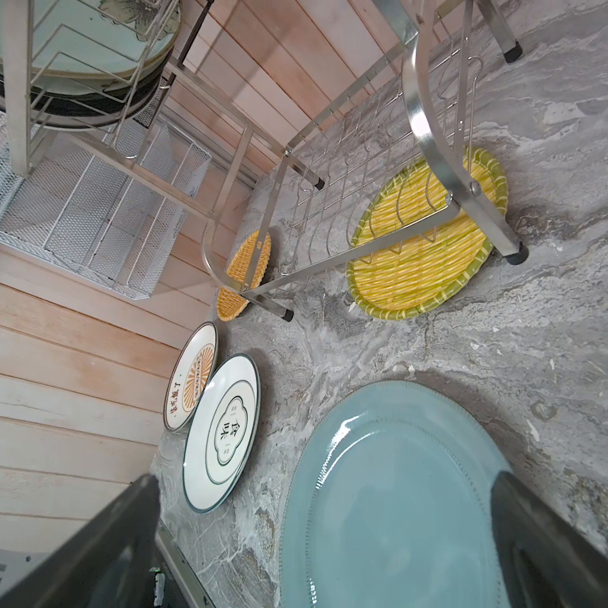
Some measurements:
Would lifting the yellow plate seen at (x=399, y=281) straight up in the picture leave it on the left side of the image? no
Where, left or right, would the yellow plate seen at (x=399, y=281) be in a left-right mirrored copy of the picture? left
